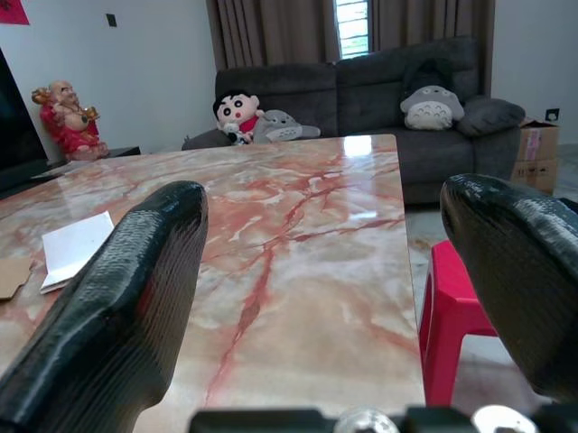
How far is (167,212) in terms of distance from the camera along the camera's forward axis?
0.074m

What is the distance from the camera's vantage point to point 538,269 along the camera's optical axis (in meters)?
0.065

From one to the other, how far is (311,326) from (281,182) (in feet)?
1.235

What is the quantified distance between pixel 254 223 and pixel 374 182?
0.691ft

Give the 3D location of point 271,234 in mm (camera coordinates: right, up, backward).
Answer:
(-19, -27, -463)

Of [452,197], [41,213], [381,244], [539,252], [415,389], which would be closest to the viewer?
[539,252]

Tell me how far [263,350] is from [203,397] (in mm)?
54

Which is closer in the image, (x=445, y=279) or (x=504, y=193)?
(x=504, y=193)

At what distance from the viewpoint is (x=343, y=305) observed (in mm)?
320

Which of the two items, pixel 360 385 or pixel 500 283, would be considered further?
pixel 360 385

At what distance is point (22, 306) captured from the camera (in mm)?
394

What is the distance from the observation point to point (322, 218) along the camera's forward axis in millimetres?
484

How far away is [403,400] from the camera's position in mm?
230

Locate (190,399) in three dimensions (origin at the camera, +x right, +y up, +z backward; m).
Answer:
(-0.066, -0.128, -0.251)

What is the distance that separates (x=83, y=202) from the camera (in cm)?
72.2

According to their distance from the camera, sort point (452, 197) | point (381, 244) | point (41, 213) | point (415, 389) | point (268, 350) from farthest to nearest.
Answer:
point (41, 213), point (381, 244), point (268, 350), point (415, 389), point (452, 197)

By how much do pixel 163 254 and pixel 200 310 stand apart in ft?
0.953

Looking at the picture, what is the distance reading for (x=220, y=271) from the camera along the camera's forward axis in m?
0.396

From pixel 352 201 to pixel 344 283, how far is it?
0.200m

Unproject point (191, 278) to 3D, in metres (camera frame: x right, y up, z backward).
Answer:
(-0.023, -0.016, -0.089)

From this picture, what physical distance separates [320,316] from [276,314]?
3.8 centimetres

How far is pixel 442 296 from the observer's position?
73.5 cm

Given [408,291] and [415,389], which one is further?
[408,291]
